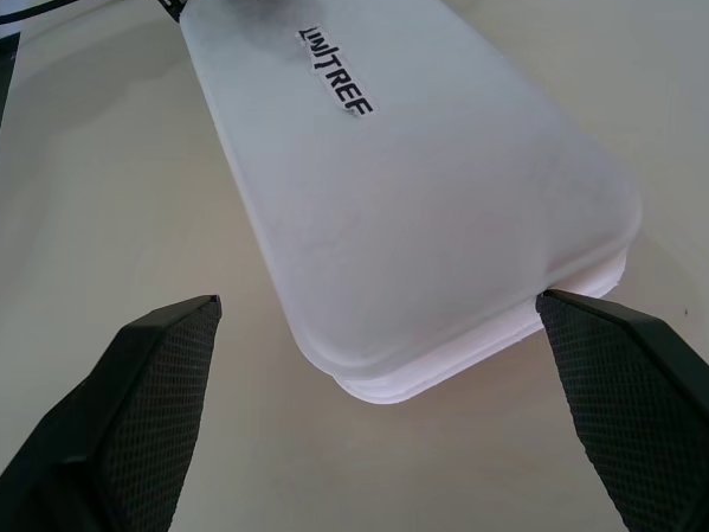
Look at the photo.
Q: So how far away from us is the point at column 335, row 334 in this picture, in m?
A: ~0.099 metres
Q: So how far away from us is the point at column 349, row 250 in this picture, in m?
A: ~0.104 metres
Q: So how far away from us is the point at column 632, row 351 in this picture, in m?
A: ~0.070 metres
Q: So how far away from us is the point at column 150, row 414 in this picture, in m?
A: ~0.065 metres
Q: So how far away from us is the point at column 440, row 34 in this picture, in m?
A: ~0.146 metres
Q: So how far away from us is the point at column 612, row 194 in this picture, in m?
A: ~0.101 metres
